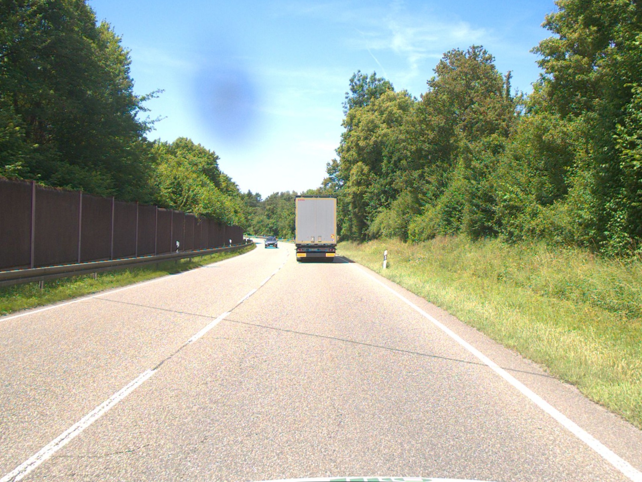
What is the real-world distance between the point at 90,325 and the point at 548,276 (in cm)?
1185

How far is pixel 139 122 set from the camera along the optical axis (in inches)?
1368

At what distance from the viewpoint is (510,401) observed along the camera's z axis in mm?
6110

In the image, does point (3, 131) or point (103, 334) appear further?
point (3, 131)

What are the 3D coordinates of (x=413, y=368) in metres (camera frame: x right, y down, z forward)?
(1.10, 1.44, 7.67)

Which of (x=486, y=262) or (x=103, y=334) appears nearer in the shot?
(x=103, y=334)

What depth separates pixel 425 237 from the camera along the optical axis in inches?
1800

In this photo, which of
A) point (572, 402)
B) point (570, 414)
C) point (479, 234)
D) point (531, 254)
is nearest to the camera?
point (570, 414)

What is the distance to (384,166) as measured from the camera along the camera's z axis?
228 feet

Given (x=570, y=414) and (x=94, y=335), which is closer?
(x=570, y=414)

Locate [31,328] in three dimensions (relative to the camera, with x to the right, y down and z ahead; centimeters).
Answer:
(-500, 144, 1143)

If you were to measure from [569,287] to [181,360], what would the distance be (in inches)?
422

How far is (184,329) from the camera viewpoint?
36.4 feet

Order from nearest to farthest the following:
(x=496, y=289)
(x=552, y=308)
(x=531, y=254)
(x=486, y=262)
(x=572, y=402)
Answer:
1. (x=572, y=402)
2. (x=552, y=308)
3. (x=496, y=289)
4. (x=531, y=254)
5. (x=486, y=262)

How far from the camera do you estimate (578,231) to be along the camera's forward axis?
19.6m

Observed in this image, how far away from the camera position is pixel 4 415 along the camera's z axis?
5716 mm

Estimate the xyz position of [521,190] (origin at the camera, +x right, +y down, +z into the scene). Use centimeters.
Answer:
(835, -202, 2666)

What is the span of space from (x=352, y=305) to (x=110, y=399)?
914cm

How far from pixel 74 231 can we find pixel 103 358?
665 inches

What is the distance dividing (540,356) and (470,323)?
136 inches

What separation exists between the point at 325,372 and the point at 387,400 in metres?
1.31

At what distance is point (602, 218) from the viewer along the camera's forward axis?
17.3m

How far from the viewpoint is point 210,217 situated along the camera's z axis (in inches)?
2206
